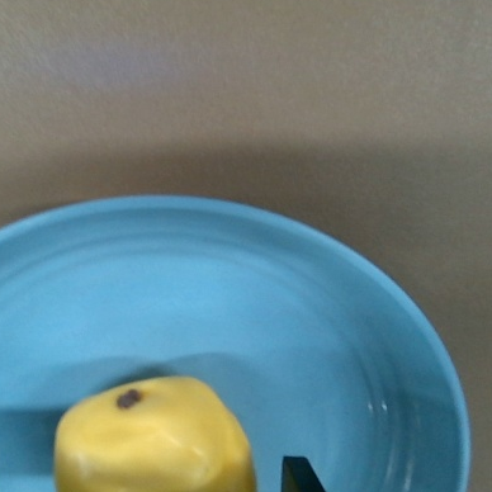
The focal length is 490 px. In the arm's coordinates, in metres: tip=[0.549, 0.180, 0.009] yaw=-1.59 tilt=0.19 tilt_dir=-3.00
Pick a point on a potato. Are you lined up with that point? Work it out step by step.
Potato: at (156, 482)
Spot straight below the gripper: (142, 465)
Gap right in the image ≈ 0.005 m
Gap up in the image ≈ 0.014 m (measured in the arm's xy plane; from this camera angle, the point appears below the landing spot)
Image right, in the arm's axes = (cos(yaw), sin(yaw)) = (cos(-1.59), sin(-1.59)) = (-0.019, -1.000)
Image up, in the arm's axes = (-sin(yaw), cos(yaw)) = (1.000, -0.019)
Move = gap right × image right + gap up × image up = 0.005 × (-0.019, -1.000) + 0.014 × (1.000, -0.019) = (0.014, -0.005) m
New position = tip + move = (0.549, 0.180) + (0.014, -0.005) = (0.563, 0.175) m
Distance to move = √(0.014² + (-0.005)²) = 0.015 m
Lined up (within 0.02 m)? 0.015 < 0.02, so yes
